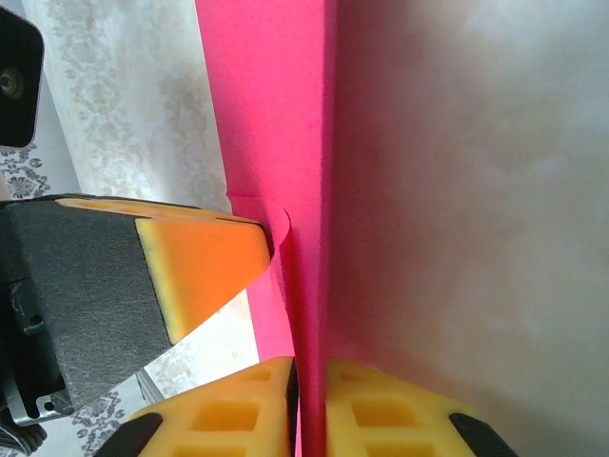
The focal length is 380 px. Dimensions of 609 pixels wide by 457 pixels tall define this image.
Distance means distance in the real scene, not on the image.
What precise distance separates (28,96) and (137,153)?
10.0 centimetres

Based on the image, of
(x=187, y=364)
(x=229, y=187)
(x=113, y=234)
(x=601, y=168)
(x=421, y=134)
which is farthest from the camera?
(x=187, y=364)

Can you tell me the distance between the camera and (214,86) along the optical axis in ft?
0.42

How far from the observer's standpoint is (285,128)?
0.315 feet

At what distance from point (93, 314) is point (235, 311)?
0.258 ft

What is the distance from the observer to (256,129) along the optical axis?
109mm

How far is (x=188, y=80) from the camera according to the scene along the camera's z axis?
0.471 ft

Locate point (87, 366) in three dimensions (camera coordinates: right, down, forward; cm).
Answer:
(-5.9, 3.6, 10.0)

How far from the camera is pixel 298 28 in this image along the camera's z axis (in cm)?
8.2

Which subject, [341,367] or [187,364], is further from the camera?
[187,364]

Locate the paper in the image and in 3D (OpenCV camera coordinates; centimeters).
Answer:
(277,114), at (-0.7, -3.1, 9.7)

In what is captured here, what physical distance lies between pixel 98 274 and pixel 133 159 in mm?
170

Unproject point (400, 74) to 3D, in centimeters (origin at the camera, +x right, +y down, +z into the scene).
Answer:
(1.8, -3.0, 7.0)

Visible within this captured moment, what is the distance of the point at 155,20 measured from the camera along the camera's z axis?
0.505ft

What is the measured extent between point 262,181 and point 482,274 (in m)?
0.07

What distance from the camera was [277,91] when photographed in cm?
9.5

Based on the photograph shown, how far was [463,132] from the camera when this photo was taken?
2.50 inches

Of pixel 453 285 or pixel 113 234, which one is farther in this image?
pixel 113 234
